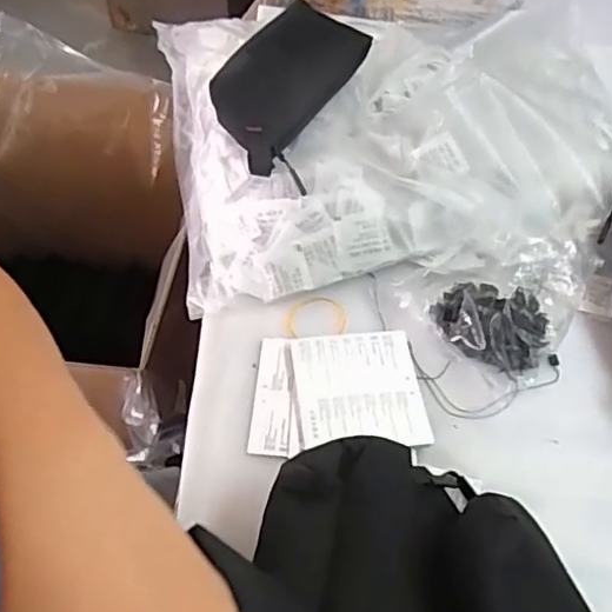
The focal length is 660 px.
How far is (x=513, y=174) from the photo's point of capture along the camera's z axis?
577 millimetres

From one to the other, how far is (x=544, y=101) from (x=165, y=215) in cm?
61.7

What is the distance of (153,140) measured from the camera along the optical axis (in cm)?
101.3

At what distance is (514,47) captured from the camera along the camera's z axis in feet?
2.255

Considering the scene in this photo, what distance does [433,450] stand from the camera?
471mm

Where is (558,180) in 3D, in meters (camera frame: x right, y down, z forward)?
(0.228, -0.113, 0.599)

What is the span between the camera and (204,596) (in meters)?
0.239

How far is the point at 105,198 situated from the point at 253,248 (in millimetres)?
618

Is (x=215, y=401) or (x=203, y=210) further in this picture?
(x=203, y=210)

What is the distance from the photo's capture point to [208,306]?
54.7 cm

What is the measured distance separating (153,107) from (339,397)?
0.674m

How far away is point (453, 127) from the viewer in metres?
0.571

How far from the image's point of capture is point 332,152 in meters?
0.563

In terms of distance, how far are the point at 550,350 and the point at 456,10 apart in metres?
0.544

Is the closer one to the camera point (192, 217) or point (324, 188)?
point (324, 188)

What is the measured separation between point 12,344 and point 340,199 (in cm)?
29.5

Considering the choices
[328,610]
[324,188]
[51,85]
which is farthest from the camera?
[51,85]

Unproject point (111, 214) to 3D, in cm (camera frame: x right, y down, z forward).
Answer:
(-32.2, -15.0, 110.4)

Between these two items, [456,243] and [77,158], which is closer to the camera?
[456,243]

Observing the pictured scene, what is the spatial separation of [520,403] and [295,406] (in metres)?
0.171

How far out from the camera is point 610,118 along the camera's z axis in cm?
70.1

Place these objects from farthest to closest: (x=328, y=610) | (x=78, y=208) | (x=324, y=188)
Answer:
(x=78, y=208), (x=324, y=188), (x=328, y=610)

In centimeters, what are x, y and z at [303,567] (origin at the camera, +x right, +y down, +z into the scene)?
(-0.2, 14.8, 37.2)
